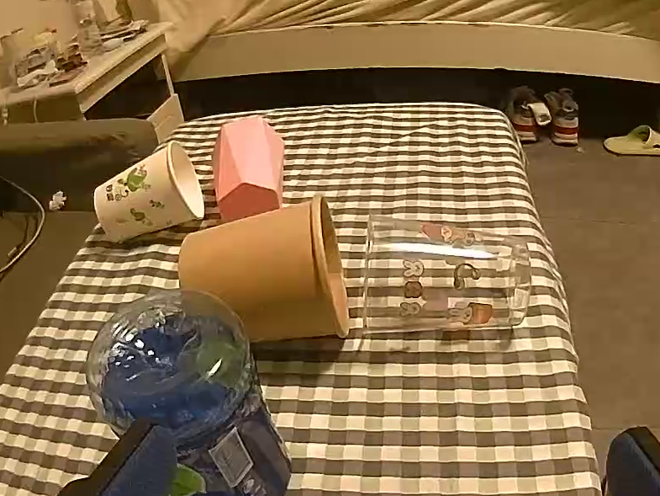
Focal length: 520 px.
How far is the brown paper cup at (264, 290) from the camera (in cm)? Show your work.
True size ≈ 7.1 cm
Endpoints: (249, 216), (274, 339)
Size in pixels = √((274 − 249)² + (339 − 216)²) = 126 px
Depth = focal length × true size / size in pixels = 520 × 7.1 / 126 = 29.3 cm
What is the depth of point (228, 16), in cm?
132.4
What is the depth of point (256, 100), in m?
1.66
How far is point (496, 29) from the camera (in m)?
1.27
